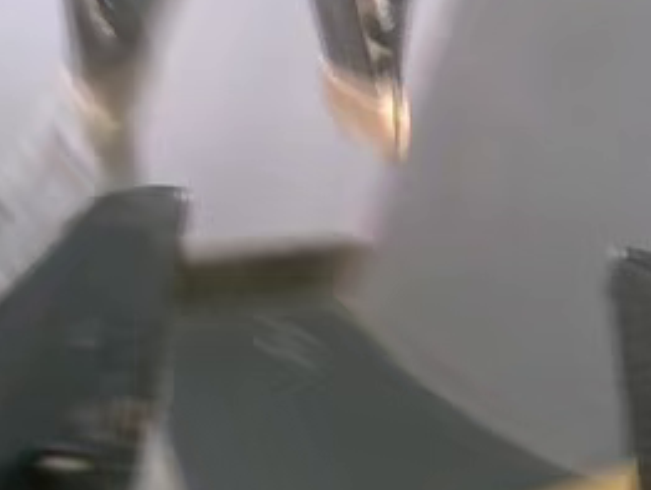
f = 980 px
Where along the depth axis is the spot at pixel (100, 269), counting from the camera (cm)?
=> ~8.2 centimeters
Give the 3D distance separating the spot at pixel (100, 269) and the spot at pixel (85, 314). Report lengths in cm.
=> ~0.7 centimeters
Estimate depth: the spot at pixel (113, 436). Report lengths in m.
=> ~0.066 meters
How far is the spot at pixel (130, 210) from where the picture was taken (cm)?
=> ~9.3 centimeters
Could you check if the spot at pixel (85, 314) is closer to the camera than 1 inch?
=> No
